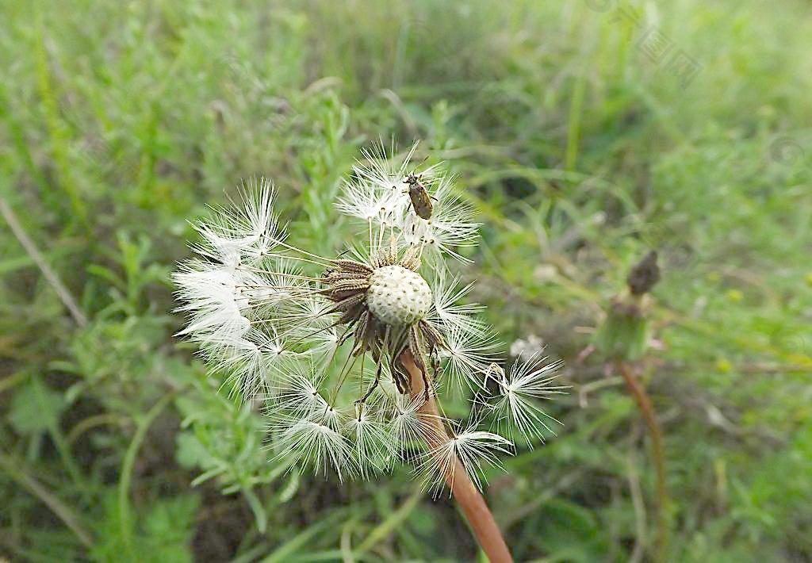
Query: How wide does the green leaf near [35, 407] measure?
Result: 1.0 cm
Query: Give the depth of the green leaf near [35, 407] relative to the camera.
Result: 20.3 cm
Query: Straight-line distance, the thin green stalk near [654, 453] to the second dandelion stem near [459, 475]?
Result: 6.5 cm
